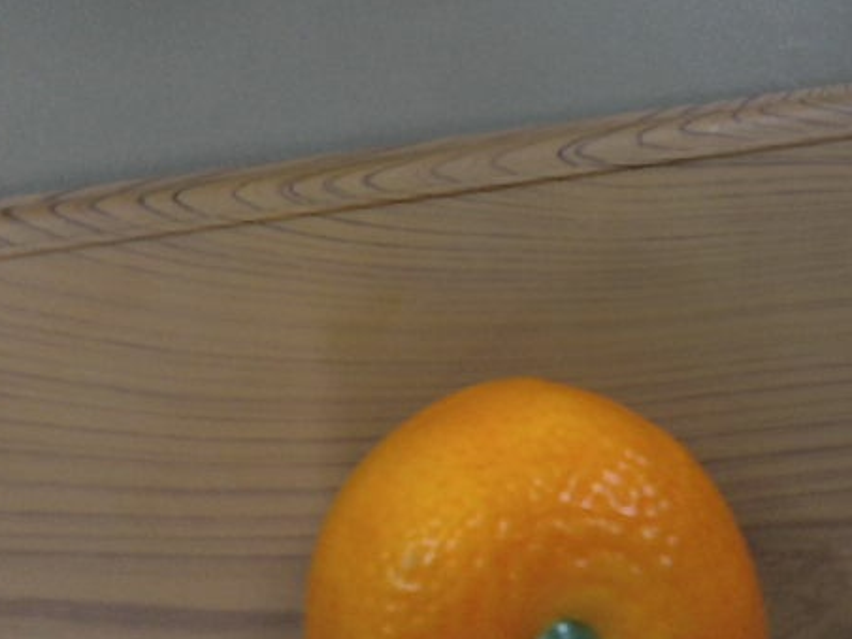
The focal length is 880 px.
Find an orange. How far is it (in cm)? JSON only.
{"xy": [526, 530], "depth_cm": 12.3}
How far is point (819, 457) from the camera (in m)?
0.18
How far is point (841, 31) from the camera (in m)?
0.21
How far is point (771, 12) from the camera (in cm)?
21.1
